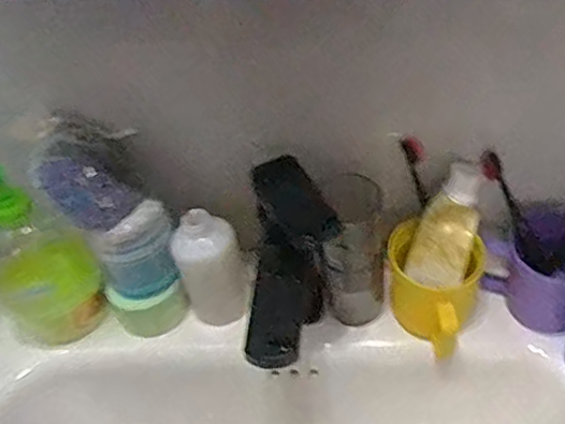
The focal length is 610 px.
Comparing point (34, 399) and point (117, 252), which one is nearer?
point (117, 252)

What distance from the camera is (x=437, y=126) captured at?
620 mm

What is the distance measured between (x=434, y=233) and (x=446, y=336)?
0.302ft

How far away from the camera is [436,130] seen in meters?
0.621

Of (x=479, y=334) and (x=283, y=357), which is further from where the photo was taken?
(x=479, y=334)

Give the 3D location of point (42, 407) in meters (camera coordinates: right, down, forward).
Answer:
(-0.222, 0.180, 0.633)

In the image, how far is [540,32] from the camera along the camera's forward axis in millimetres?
538

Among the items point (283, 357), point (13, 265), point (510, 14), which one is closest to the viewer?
point (283, 357)

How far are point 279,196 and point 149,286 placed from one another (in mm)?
160

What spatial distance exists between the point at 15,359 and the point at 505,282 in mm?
481

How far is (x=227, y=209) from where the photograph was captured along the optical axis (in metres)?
0.641

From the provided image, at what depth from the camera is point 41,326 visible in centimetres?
62.7

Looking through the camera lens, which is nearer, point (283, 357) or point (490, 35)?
point (283, 357)

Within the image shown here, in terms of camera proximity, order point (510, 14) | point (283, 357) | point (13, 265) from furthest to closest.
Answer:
point (13, 265) > point (510, 14) > point (283, 357)

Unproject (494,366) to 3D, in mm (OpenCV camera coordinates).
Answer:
(206, 148, 585)

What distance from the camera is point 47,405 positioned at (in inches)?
24.97

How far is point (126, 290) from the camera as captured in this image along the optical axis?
0.592m

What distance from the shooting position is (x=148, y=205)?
551 mm

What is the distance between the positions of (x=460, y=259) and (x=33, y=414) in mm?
427

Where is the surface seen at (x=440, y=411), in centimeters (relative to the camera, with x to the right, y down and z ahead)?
(15.5, 19.1, 59.9)

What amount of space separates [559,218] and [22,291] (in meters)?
0.503

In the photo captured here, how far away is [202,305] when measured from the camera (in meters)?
0.640

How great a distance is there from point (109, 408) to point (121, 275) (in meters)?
0.149
